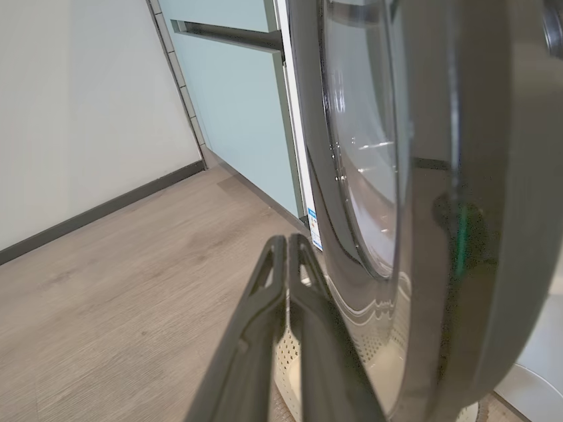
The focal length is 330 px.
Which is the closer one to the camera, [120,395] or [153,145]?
[120,395]

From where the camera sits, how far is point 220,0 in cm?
61.2

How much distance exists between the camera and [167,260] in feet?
2.854

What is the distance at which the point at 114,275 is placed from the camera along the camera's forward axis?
2.817ft

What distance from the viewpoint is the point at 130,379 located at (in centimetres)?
63.1

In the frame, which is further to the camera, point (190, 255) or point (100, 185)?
point (100, 185)

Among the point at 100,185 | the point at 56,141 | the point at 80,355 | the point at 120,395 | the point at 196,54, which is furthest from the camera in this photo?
the point at 100,185

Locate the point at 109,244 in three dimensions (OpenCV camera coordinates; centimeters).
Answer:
(-50.6, 9.9, 96.4)

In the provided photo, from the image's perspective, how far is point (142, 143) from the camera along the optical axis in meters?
1.066

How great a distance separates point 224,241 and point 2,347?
551 mm

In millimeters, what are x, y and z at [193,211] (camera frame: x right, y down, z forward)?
(-278, 1, 1029)

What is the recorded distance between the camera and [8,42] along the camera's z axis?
2.583ft

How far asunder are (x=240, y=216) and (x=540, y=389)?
0.760 metres

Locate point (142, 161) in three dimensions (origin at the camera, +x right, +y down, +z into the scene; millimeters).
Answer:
(-466, -167, 1093)

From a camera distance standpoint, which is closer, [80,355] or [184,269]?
[80,355]

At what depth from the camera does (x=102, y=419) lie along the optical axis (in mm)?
581

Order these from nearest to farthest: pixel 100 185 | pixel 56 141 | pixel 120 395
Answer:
pixel 120 395 < pixel 56 141 < pixel 100 185

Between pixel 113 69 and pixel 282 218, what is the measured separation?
65.3 cm

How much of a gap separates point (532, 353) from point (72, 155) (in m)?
1.154

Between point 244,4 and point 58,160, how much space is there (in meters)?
0.756

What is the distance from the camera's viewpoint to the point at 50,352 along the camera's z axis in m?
0.706

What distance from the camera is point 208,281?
79.2 cm

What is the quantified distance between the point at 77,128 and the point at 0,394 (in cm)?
68.3
